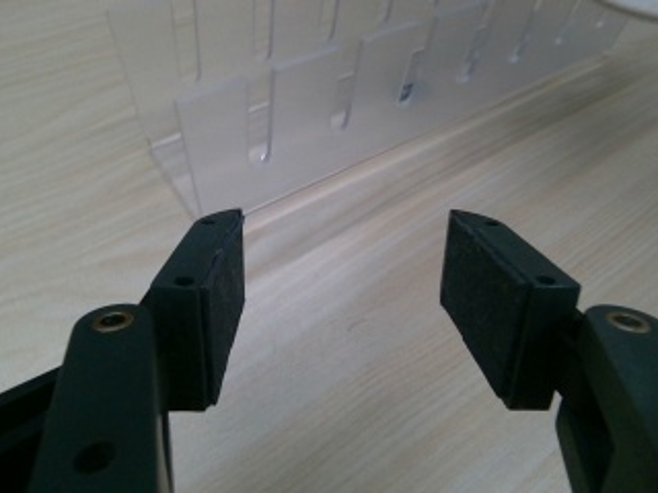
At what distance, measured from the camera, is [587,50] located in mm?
284

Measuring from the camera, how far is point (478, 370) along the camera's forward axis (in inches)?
6.53

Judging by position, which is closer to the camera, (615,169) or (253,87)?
(253,87)

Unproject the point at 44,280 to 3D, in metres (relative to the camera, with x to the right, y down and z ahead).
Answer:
(-0.114, 0.014, 0.174)

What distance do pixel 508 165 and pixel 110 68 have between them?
0.762ft

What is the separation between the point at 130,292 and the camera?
6.84 inches

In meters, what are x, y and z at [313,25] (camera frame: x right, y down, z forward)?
(-0.008, -0.113, 0.226)

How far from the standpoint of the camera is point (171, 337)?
7.7 cm

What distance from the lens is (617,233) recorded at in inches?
8.30

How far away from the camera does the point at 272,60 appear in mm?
225

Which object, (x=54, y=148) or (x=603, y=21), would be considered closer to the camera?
(x=54, y=148)

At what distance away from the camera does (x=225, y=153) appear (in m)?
0.163

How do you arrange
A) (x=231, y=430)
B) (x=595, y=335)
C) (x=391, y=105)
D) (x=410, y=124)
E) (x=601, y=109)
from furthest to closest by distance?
(x=601, y=109), (x=410, y=124), (x=391, y=105), (x=231, y=430), (x=595, y=335)

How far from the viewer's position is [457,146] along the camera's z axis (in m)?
0.239

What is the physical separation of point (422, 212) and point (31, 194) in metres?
0.180

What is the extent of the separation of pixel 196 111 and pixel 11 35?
221 millimetres

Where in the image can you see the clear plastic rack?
(334, 93)

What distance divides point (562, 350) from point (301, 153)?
135 millimetres
